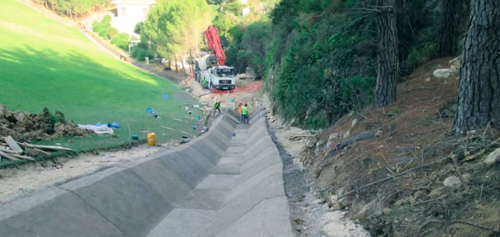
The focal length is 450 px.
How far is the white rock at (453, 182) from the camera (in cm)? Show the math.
Edges: (442, 182), (461, 182)
Physical size ~ 27.2 cm
Apparent size = 461 - 442 = 19 px
Depth = focal length * physical size / apparent size = 450 * 27.2 / 19 = 644.2 cm
